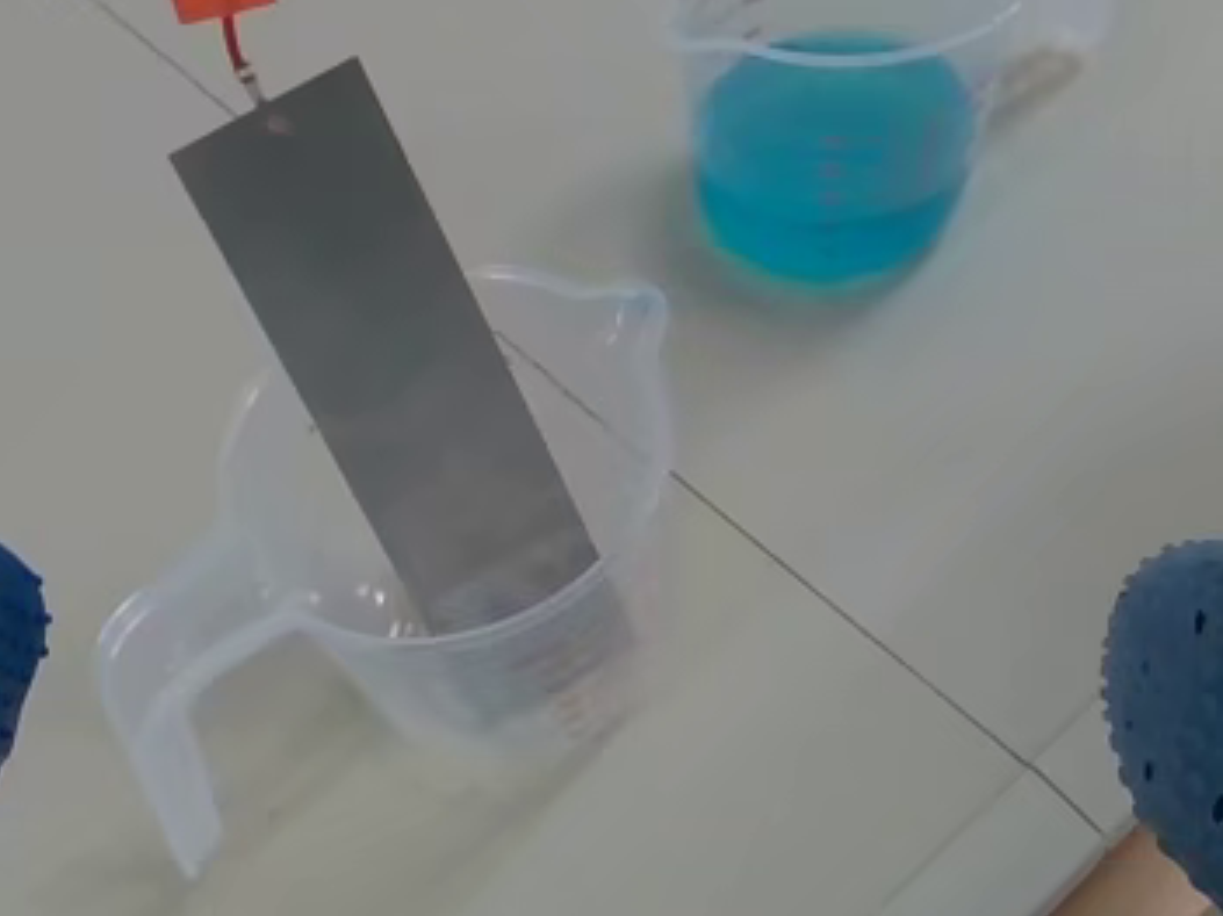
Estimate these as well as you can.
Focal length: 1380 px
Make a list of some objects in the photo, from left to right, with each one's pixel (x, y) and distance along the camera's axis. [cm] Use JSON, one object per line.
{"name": "clear plastic measuring cup", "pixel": [287, 552], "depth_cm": 29.6}
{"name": "blue liquid", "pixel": [824, 175], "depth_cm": 35.4}

